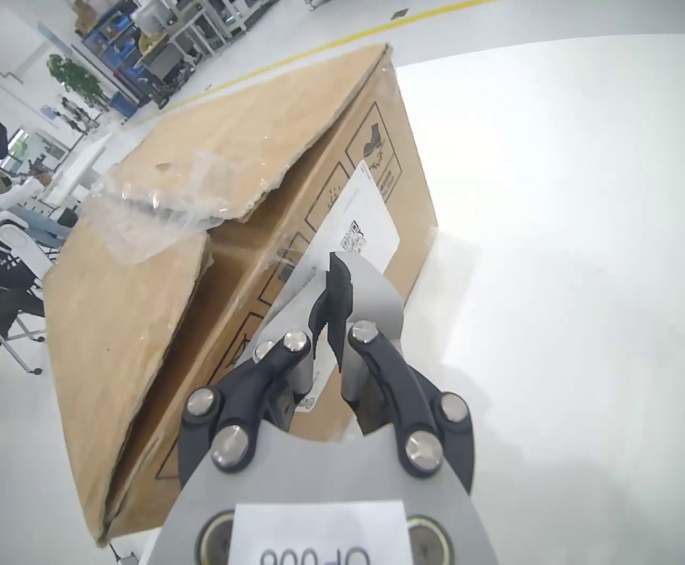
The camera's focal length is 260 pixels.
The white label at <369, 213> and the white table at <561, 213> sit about 16.9 cm from each other.
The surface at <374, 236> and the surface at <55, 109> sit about 705.9 cm from each other.
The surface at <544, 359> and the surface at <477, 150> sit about 20.9 cm from each other.
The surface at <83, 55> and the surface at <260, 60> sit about 370.6 cm from each other.
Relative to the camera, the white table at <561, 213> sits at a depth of 19.3 cm.
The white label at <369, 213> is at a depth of 15.3 cm.
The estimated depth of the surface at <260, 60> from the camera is 265.9 cm.
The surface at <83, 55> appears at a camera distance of 373.8 cm.
